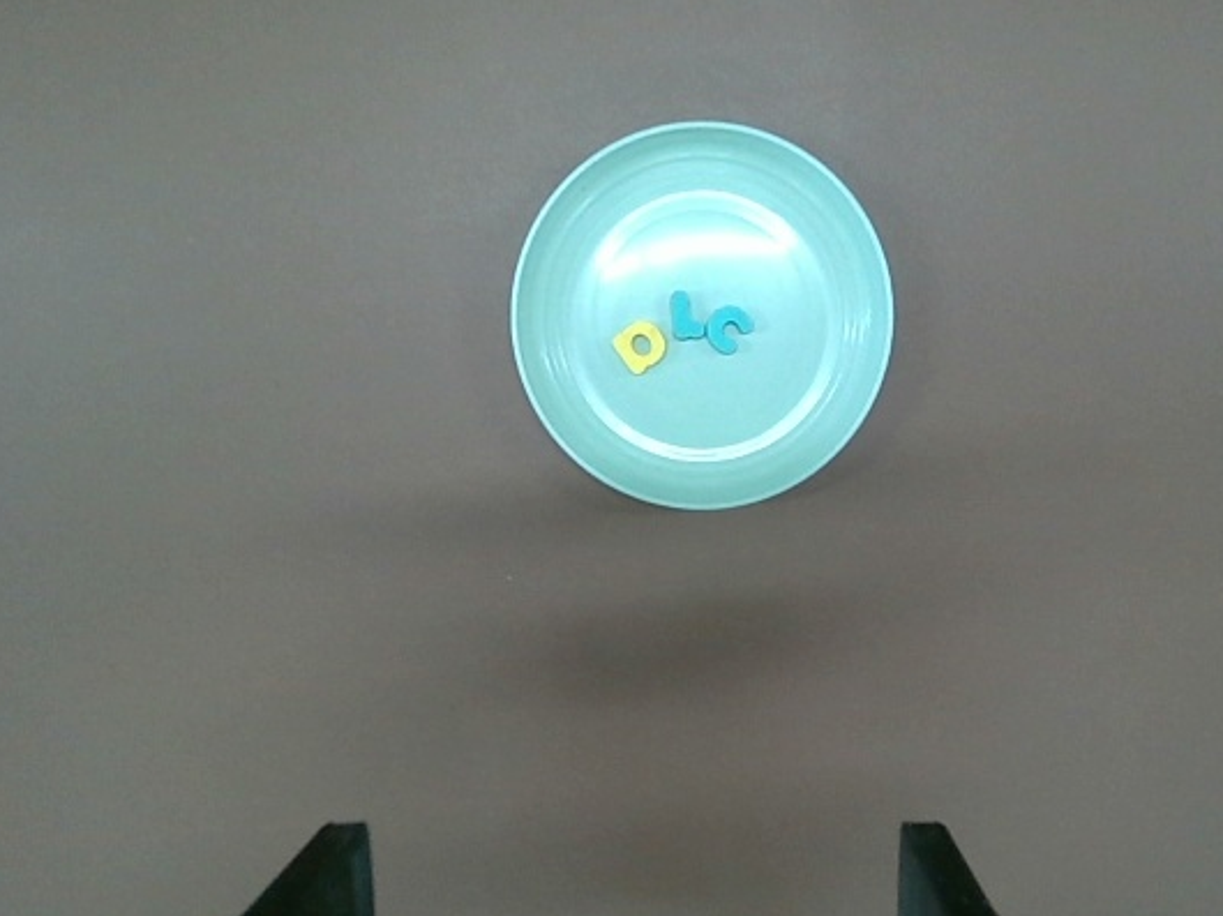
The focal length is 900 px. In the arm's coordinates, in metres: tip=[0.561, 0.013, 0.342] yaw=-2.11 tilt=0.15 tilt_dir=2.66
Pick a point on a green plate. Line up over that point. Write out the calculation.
Green plate: pixel (700, 441)
Spot straight below the gripper: (669, 476)
Error right in the image ≈ 0.018 m
Error up in the image ≈ 0.017 m
Image right, in the arm's axes = (cos(yaw), sin(yaw)) = (cos(-2.11), sin(-2.11)) = (-0.513, -0.858)
Image up, in the arm's axes = (-sin(yaw), cos(yaw)) = (0.858, -0.513)
Move = error right × image right + error up × image up = 0.018 × (-0.513, -0.858) + 0.017 × (0.858, -0.513) = (0.005, -0.024) m
New position = tip + move = (0.561, 0.013) + (0.005, -0.024) = (0.566, -0.011) m
Length of the move = √(0.005² + (-0.024)²) = 0.025 m
Lined up to begin with (within 0.02 m)? 0.025 ≥ 0.02, so no
